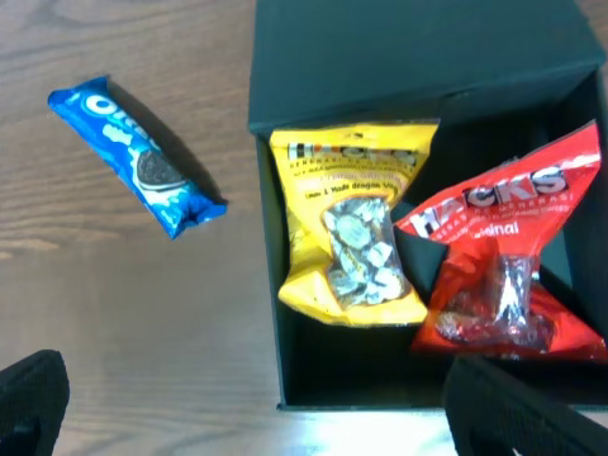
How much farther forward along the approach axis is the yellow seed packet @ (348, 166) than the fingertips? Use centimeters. 19.4 cm
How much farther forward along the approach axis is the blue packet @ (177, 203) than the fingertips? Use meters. 0.230 m
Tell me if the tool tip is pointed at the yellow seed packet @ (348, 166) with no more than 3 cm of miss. no
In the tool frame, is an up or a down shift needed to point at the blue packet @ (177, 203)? down
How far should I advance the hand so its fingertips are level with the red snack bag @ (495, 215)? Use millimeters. 148 mm
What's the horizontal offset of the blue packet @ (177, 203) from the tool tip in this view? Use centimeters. 5.9 cm to the left
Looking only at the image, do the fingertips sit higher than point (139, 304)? no
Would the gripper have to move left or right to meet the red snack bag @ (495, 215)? right
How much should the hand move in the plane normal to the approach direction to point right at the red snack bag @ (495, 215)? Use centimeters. 14.3 cm to the right; 2.6 cm down
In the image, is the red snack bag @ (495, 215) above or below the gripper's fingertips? above
